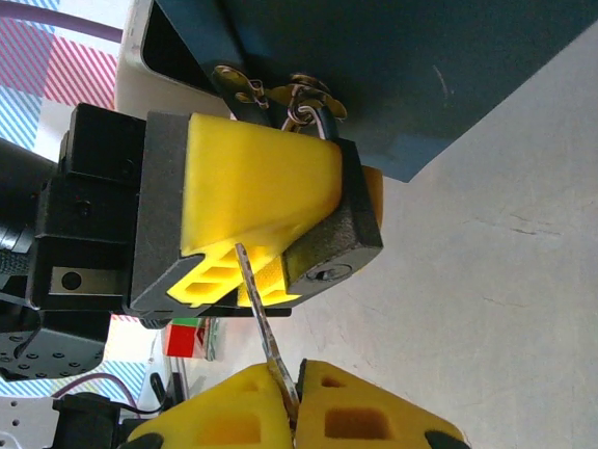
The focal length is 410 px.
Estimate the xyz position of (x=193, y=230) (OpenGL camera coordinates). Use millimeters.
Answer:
(-24, -1, -90)

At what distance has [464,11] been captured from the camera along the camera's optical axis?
71 millimetres

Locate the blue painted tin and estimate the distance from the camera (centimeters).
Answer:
(404, 57), 8.5 centimeters

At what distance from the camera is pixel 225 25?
8.9 centimetres

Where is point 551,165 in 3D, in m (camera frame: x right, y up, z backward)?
(0.087, 0.020, -0.144)

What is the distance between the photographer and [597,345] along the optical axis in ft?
0.389

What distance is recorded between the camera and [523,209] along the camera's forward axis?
5.86 inches

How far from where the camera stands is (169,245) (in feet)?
0.317

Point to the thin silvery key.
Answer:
[255, 299]

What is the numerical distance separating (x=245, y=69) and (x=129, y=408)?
0.484 m

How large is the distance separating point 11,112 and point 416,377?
0.643 meters

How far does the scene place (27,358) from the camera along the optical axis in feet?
0.705

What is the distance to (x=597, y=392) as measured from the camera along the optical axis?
0.116 meters

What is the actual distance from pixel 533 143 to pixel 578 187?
0.025 m

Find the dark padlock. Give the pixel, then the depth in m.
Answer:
(343, 238), 0.089 m

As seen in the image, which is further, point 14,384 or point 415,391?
point 14,384

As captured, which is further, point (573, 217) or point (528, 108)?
point (528, 108)

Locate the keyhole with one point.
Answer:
[331, 272]

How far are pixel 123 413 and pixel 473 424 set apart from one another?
44.3 centimetres

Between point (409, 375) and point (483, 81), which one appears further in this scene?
point (409, 375)

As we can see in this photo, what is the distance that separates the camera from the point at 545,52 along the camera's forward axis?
2.89 inches
